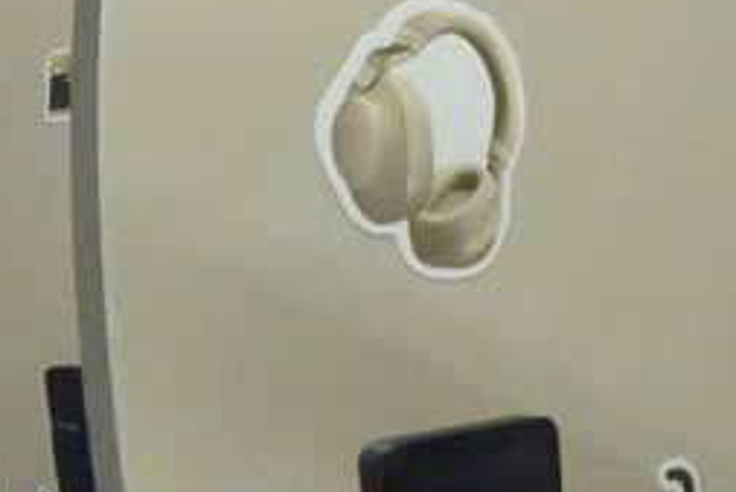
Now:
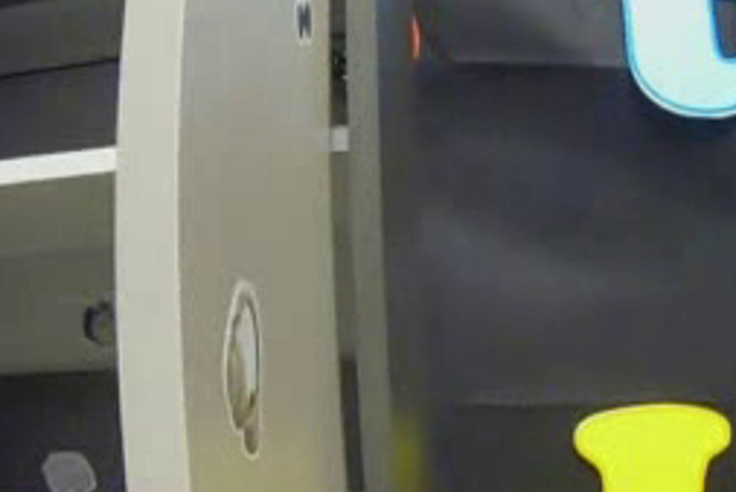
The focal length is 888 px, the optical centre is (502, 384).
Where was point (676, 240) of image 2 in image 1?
out of view
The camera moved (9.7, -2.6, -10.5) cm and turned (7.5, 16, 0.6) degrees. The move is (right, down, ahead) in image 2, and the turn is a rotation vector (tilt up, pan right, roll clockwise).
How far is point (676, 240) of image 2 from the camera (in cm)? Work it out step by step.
Same point in image 1: out of view, so can't triangulate
Depth by eye ≈ 76.7 cm
